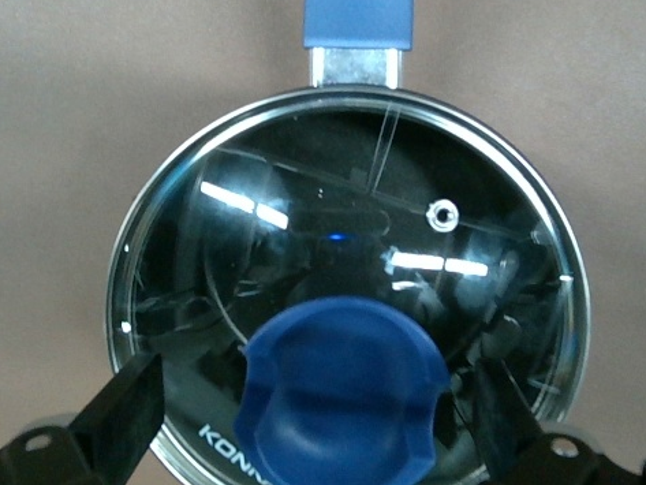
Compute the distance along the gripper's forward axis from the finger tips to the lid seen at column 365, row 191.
2.4 cm
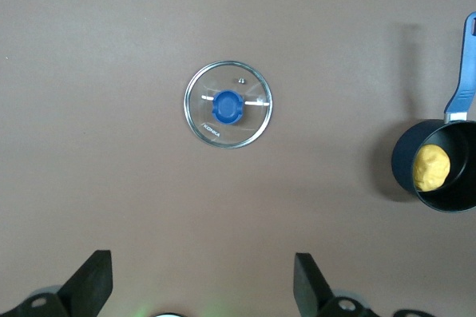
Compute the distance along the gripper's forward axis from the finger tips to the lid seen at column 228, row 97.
40.9 cm
